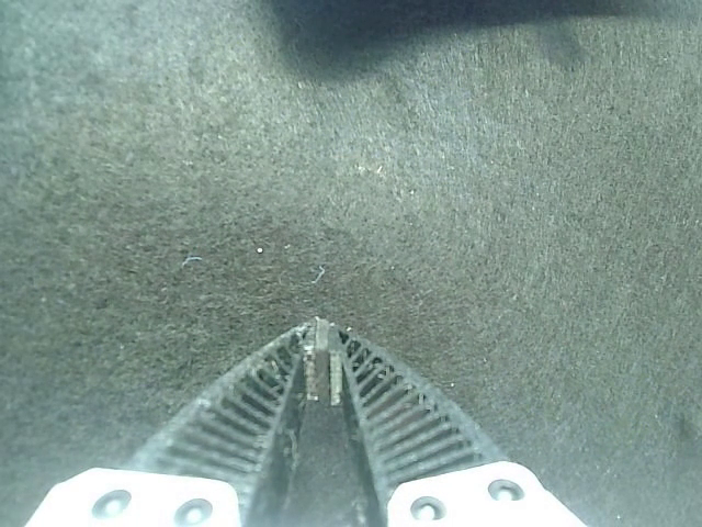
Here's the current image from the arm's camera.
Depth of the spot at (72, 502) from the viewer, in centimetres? Looks like 7.2 centimetres.
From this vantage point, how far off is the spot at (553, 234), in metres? The spot at (553, 234) sits about 0.172 metres away.
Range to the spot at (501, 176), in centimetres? Approximately 16.9 centimetres.
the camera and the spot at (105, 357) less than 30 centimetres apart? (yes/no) yes
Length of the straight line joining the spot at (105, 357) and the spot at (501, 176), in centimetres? About 13.3 centimetres apart.
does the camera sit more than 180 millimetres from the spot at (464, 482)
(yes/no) no
